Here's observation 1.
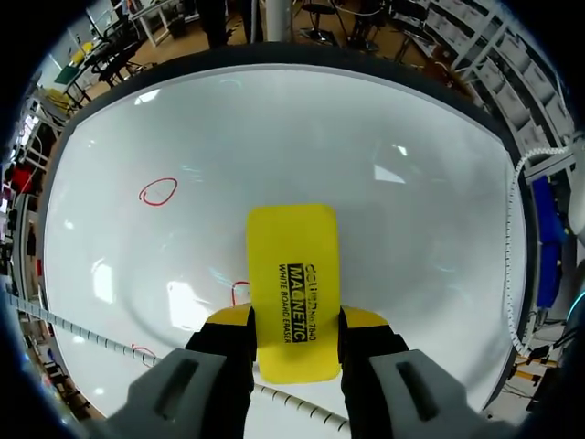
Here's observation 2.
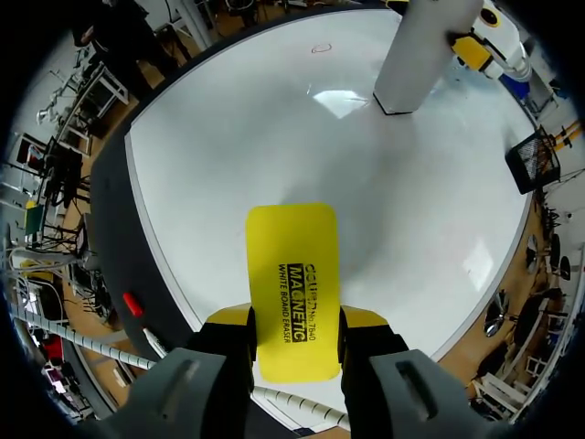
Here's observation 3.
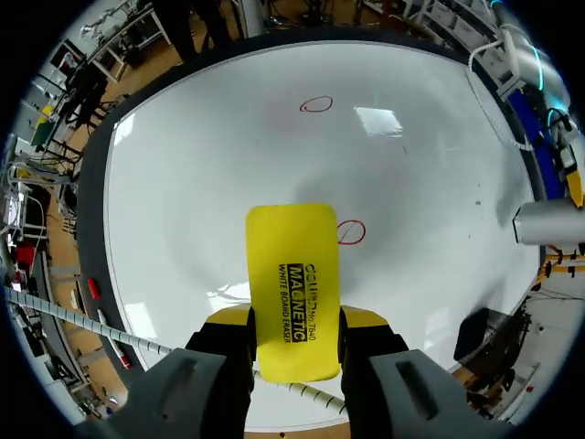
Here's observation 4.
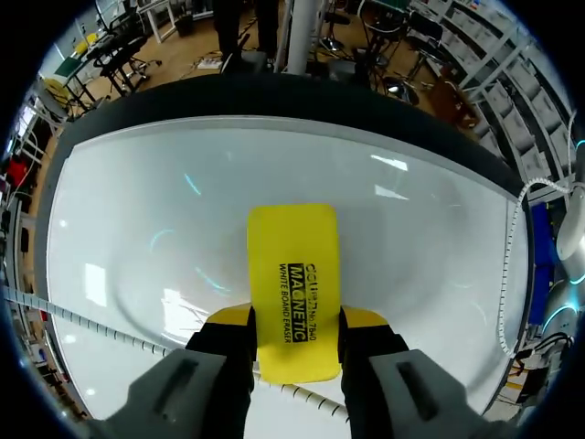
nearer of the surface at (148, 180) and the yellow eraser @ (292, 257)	the yellow eraser @ (292, 257)
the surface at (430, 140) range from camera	6.5 inches
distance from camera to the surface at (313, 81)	6.4 inches
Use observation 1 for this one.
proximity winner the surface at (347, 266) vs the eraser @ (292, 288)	the eraser @ (292, 288)
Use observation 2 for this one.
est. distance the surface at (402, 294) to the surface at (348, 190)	4.4 inches
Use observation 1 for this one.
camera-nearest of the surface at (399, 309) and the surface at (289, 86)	the surface at (399, 309)
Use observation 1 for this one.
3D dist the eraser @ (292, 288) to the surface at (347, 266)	2.1 inches
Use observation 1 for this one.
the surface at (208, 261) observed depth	4.9 inches
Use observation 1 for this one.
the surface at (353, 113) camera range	5.9 inches
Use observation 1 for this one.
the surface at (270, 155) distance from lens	5.5 inches
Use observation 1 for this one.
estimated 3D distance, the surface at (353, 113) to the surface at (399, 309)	6.7 inches
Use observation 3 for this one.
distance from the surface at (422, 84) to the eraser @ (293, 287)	14.0 inches
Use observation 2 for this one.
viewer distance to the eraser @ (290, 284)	3.6 inches
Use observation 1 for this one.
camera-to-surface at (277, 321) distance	3.4 inches
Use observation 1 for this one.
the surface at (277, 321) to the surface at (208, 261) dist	2.7 inches
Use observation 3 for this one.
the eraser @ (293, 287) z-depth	3.5 inches
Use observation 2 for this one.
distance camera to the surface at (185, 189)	7.6 inches
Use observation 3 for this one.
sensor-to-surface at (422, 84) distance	8.1 inches
